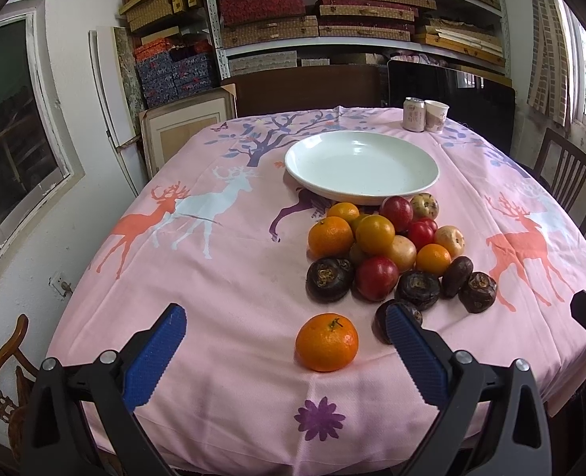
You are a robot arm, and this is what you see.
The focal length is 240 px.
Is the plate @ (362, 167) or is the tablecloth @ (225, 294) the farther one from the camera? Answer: The plate.
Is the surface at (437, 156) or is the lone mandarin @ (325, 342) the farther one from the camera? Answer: The surface at (437, 156).
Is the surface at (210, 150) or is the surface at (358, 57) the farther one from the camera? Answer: The surface at (358, 57).
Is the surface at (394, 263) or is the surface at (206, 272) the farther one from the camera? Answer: The surface at (206, 272).
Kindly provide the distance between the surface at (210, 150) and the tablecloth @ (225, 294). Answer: 0.434 meters.
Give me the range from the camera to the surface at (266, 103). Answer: 1.220 meters.
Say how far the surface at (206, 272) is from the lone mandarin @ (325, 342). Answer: 0.159 meters.
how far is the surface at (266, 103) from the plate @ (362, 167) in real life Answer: 1.072 meters.
